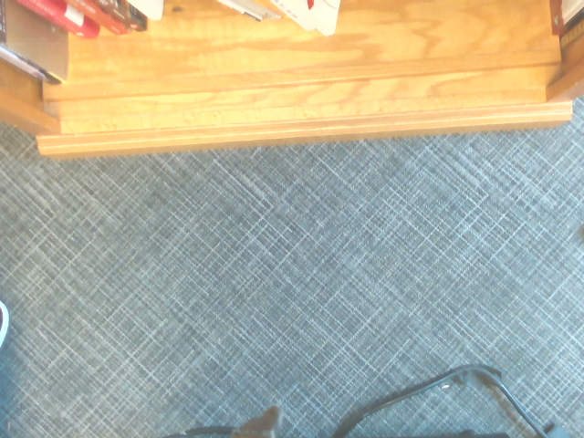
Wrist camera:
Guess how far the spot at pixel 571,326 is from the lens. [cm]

approximately 30.2 cm

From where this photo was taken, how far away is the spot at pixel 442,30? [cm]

approximately 28.7 cm

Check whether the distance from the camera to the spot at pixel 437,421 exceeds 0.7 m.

no

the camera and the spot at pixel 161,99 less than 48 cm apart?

yes

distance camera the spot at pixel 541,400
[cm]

approximately 30.0 cm

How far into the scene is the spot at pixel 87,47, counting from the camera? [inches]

approximately 11.4 in

